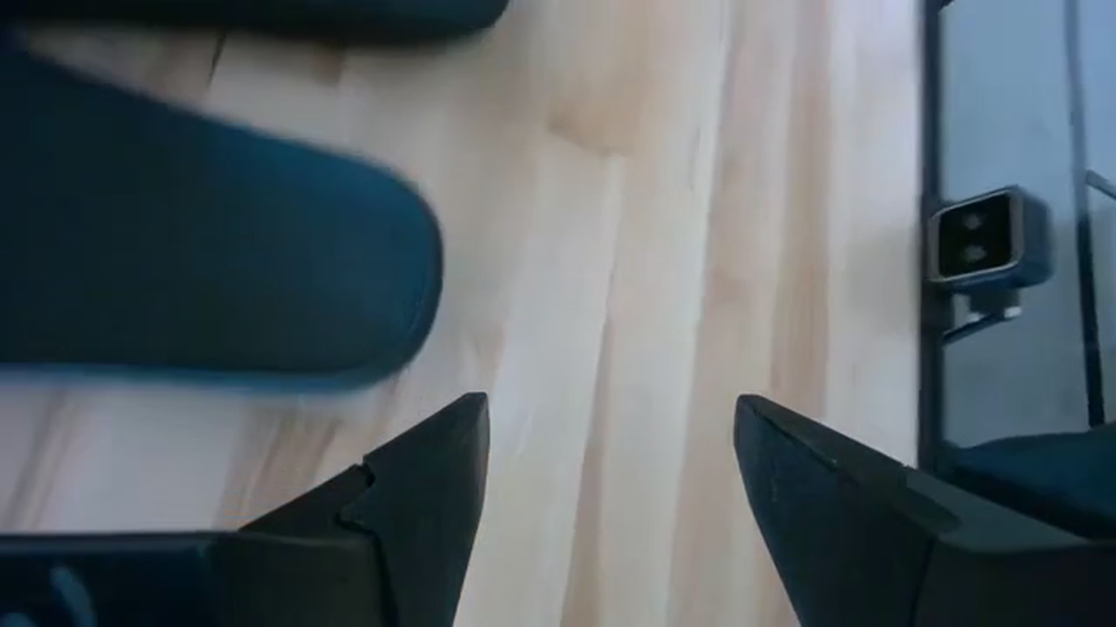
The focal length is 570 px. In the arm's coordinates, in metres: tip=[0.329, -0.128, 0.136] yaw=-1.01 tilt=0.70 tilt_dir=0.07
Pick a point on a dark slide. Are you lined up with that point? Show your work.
Dark slide: at (218, 251)
Where the gripper would land if it went straight down: (472, 445)
Error right in the image: about -0.094 m
Error up in the image: about 0.061 m
Image right, in the arm's axes = (cos(yaw), sin(yaw)) = (cos(-1.01), sin(-1.01)) = (0.532, -0.847)
Image up, in the arm's axes = (-sin(yaw), cos(yaw)) = (0.847, 0.532)
Move = error right * image right + error up * image up = -0.094 * (0.532, -0.847) + 0.061 * (0.847, 0.532) = (0.002, 0.112) m
Goal = tip + move = (0.329, -0.128) + (0.002, 0.112) = (0.331, -0.016) m
Distance to move = sqrt(0.002^2 + 0.112^2) = 0.112 m
Lined up (within 0.02 m)? 0.112 >= 0.02, so no
